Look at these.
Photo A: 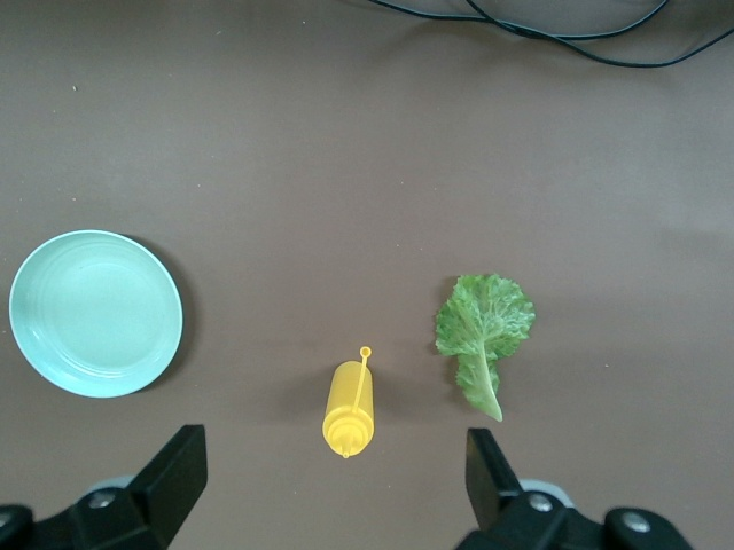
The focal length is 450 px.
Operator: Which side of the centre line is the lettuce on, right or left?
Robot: Right
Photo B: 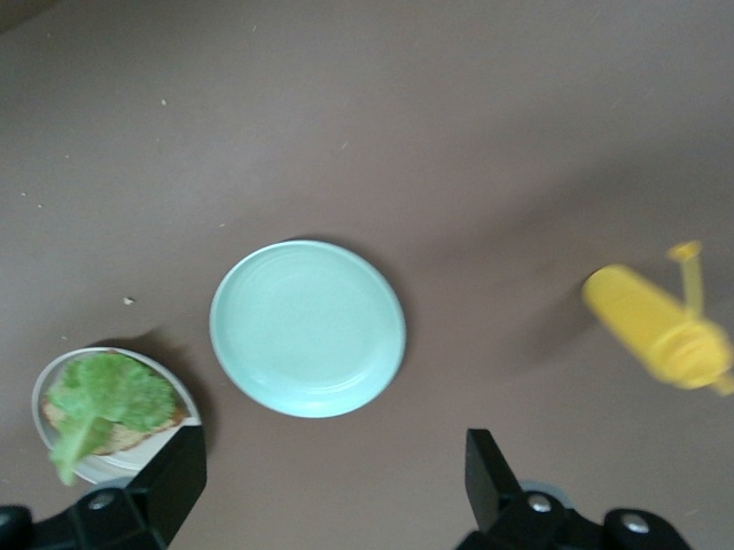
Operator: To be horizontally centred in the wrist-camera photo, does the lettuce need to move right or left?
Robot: Right
